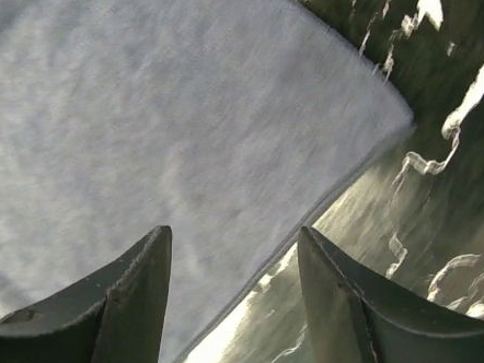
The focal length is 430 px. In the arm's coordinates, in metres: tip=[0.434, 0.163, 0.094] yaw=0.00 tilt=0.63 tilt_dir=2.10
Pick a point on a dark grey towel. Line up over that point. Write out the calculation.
Dark grey towel: at (114, 83)
Where the gripper would land: (293, 164)
Error right in the image ≈ -0.104 m
Error up in the image ≈ 0.039 m
Image right, in the arm's axes = (cos(yaw), sin(yaw)) = (cos(0.00), sin(0.00)) = (1.000, 0.000)
Image up, in the arm's axes = (-sin(yaw), cos(yaw)) = (0.000, 1.000)
Move = error right · image right + error up · image up = -0.104 · (1.000, 0.000) + 0.039 · (0.000, 1.000) = (-0.104, 0.039) m
Goal = tip + move = (0.434, 0.163) + (-0.104, 0.039) = (0.330, 0.202) m
Length of the move = √((-0.104)² + 0.039²) = 0.111 m
Already lined up (within 0.02 m)? 0.111 ≥ 0.02, so no
